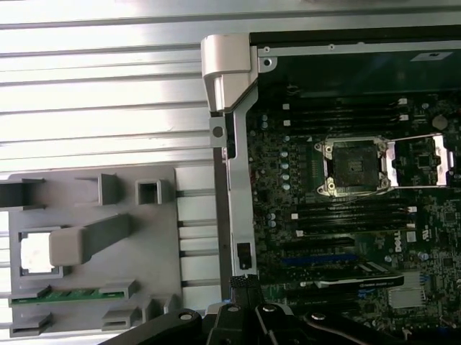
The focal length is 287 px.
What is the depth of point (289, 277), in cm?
31.1
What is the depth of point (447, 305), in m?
0.363
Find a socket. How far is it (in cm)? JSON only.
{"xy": [351, 167], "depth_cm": 36.3}
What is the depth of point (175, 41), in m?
0.387
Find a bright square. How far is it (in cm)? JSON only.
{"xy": [31, 254], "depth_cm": 35.3}
